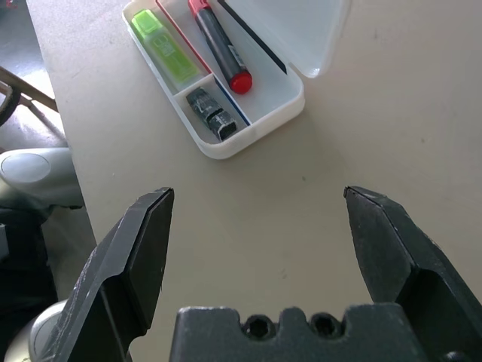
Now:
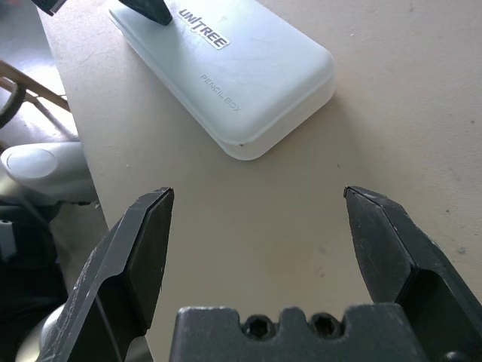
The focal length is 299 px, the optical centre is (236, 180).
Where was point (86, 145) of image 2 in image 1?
[74, 153]
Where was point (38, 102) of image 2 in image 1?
[33, 106]
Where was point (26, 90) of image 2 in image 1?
[21, 93]
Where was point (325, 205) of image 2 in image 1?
[290, 213]
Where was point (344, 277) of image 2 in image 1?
[303, 277]
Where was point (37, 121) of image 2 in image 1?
[31, 123]
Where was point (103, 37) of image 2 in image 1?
[94, 52]
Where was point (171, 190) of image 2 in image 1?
on the gripper
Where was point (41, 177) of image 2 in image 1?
[33, 182]
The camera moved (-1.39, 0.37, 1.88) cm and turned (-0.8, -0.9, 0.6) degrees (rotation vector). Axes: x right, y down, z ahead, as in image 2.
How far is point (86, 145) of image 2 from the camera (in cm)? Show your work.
Match in image 1: (74, 153)
Lens distortion: small
Without the rotation = (74, 153) rotated by (0.8, 0.9, -0.6) degrees = (80, 151)
Parallax in x = 80 − 86 = -6 px, too small to triangulate
Estimated depth ≈ 23.3 cm
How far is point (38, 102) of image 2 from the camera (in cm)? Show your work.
Match in image 1: (33, 106)
Lens distortion: small
Without the rotation = (33, 106) rotated by (0.8, 0.9, -0.6) degrees = (38, 104)
Parallax in y = 104 − 102 = 2 px, too small to triangulate
Estimated depth ≈ 128.4 cm
